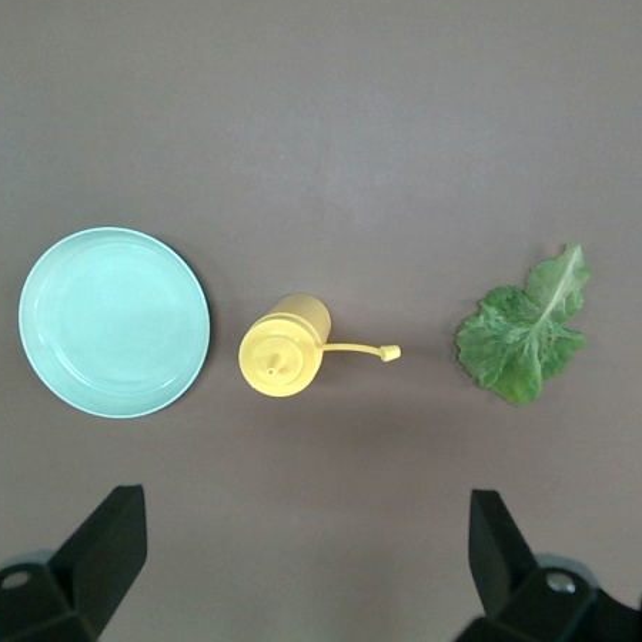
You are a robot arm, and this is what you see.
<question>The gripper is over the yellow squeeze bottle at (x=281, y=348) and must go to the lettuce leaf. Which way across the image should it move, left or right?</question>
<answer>right</answer>
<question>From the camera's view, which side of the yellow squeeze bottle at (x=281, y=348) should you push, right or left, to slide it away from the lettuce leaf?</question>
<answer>right</answer>
